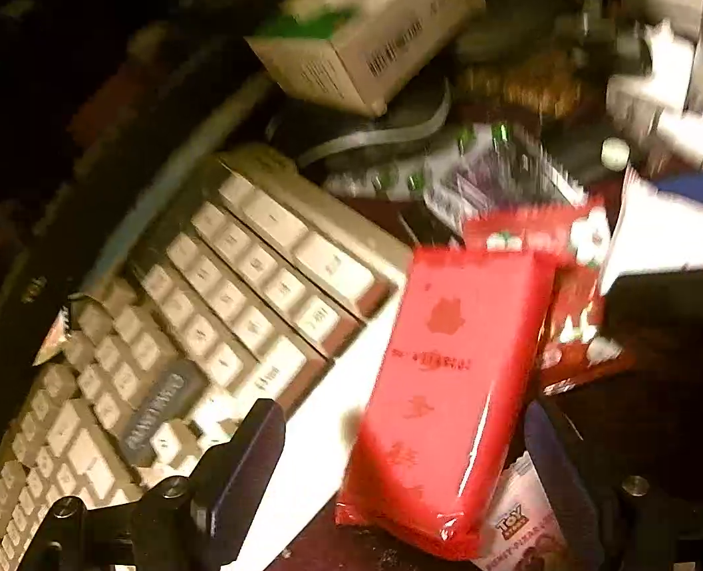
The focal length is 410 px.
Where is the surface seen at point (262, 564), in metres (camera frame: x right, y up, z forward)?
(-0.038, -0.107, 0.130)

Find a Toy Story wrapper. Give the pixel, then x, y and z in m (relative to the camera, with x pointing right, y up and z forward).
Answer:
(533, 557), at (0.052, -0.082, 0.095)

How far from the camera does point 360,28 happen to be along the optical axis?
0.13 metres

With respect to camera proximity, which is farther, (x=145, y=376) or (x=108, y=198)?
(x=108, y=198)

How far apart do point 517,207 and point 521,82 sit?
69 mm

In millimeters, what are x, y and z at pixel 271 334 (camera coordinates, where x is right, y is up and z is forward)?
(-28, -17, 143)

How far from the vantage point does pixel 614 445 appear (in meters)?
0.10

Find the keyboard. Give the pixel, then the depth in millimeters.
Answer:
[211, 324], 152 millimeters

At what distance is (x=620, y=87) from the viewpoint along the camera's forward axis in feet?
0.43

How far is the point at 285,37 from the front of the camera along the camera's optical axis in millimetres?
138

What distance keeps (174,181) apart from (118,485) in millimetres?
145

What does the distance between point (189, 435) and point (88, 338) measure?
0.08m

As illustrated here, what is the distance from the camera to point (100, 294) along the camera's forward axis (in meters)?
0.17

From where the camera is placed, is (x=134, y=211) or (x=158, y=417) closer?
(x=158, y=417)

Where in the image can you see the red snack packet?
[454,384]

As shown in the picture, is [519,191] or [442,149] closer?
[519,191]

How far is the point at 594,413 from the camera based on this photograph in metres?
0.11

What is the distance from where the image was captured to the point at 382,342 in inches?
5.64

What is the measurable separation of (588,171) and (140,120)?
0.658 feet

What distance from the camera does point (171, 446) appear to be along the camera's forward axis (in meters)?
0.14
